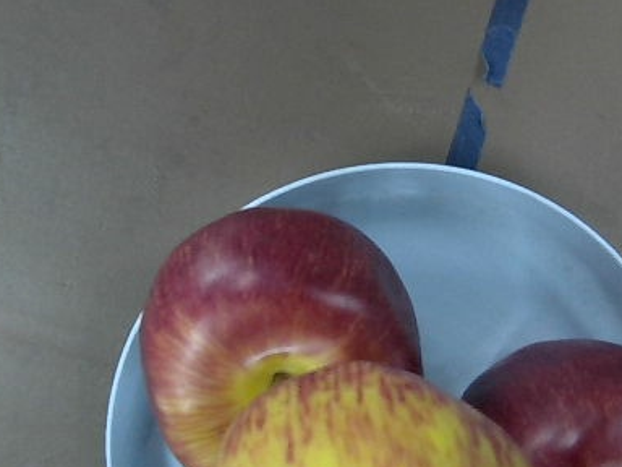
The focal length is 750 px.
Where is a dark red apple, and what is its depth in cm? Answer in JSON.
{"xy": [276, 292], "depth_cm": 17.6}
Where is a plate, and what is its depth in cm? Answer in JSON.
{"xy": [502, 271], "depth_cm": 23.9}
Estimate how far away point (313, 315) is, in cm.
17.6
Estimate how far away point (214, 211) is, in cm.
24.6
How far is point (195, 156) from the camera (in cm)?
24.3
